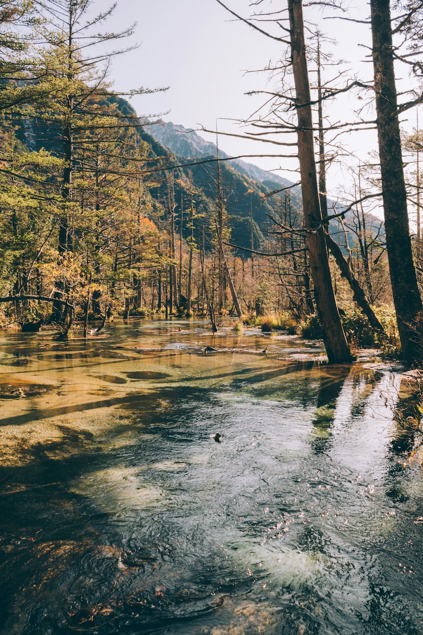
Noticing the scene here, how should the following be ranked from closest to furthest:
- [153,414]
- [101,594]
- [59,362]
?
[101,594], [153,414], [59,362]

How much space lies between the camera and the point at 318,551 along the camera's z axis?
2.32 metres

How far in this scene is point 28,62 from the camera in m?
10.7

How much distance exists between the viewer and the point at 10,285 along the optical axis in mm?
18312

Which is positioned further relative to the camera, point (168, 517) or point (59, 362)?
point (59, 362)

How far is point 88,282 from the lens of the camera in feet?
52.1

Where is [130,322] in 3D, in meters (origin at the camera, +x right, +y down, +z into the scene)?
(-6.25, 0.37, 27.02)

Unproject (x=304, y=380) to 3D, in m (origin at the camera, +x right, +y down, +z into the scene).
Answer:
(1.95, 1.33, 7.40)

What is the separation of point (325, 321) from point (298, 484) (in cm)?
583

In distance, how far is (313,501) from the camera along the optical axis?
9.45ft

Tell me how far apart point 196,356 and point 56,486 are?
25.5 ft

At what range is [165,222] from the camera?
4878 cm

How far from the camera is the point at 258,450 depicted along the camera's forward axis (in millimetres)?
3930

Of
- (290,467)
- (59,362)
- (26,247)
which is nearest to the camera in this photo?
(290,467)

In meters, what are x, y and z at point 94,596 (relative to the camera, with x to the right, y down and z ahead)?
(-0.65, 1.53, 1.94)

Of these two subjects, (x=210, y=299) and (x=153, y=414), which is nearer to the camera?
(x=153, y=414)

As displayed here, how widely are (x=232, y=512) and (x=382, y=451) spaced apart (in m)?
2.02

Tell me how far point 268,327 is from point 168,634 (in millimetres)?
18448

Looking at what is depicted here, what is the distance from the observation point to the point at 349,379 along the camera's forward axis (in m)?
7.32

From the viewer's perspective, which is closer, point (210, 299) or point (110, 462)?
point (110, 462)

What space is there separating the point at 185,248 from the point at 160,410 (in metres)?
57.8

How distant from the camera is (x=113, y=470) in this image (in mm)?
3469

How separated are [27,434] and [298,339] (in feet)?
40.7
